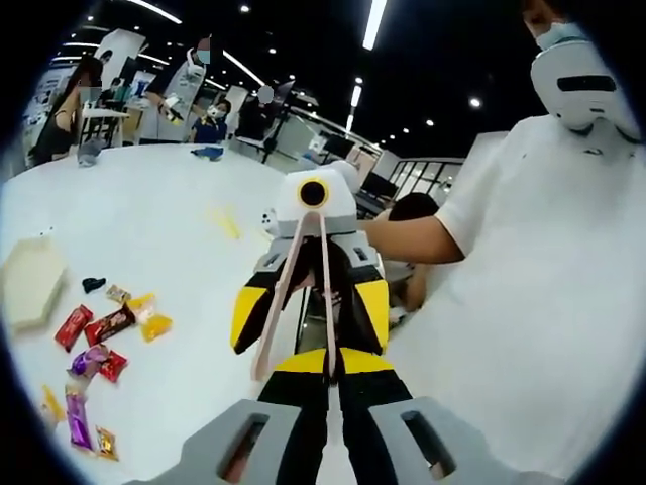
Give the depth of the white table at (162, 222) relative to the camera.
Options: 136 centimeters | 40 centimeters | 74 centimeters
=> 40 centimeters
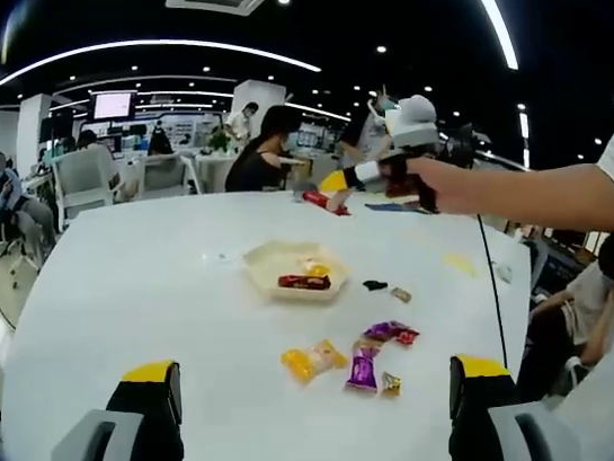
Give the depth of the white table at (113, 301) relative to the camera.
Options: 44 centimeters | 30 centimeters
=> 30 centimeters
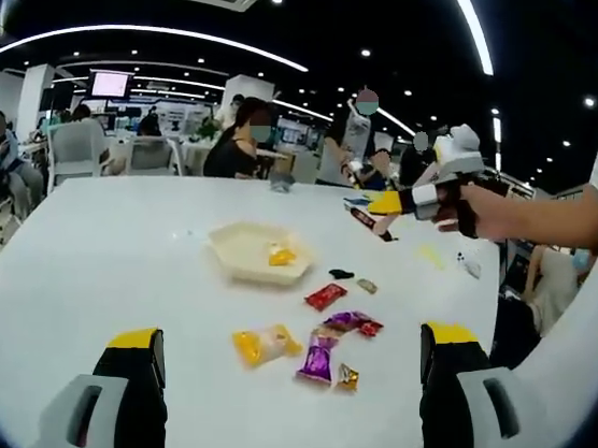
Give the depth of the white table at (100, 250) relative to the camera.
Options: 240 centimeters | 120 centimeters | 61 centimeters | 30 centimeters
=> 30 centimeters
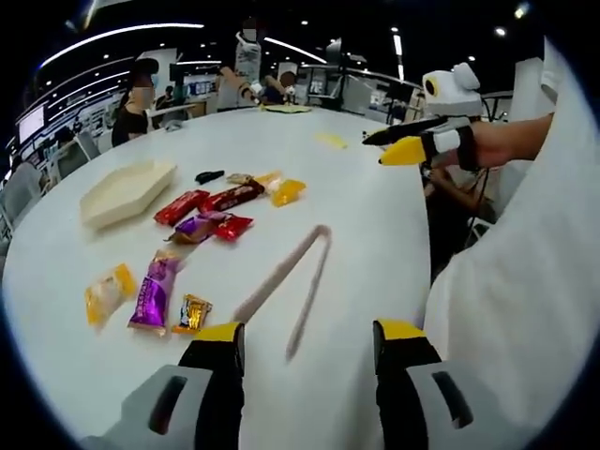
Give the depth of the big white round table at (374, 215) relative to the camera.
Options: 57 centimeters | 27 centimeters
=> 27 centimeters
